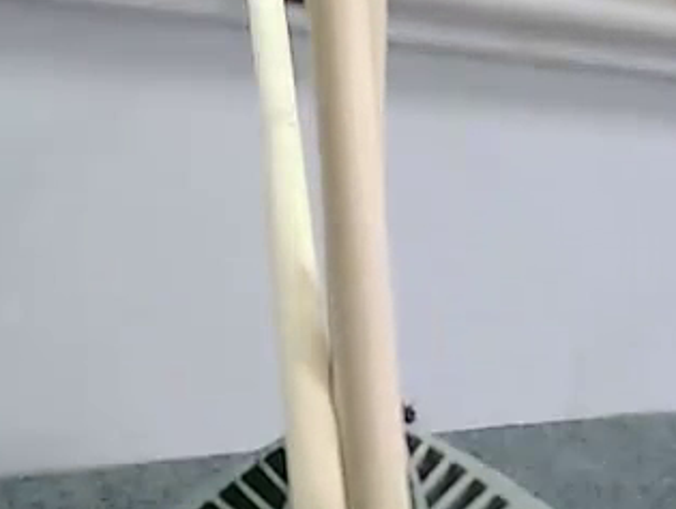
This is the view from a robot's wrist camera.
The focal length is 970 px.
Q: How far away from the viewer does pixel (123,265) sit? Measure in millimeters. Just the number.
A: 393
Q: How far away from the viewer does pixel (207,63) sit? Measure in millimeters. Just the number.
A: 346
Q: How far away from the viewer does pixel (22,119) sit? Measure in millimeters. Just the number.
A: 339
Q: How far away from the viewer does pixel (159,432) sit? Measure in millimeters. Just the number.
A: 462
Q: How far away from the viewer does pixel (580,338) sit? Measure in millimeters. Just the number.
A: 518
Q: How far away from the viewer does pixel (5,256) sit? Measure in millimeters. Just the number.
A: 373
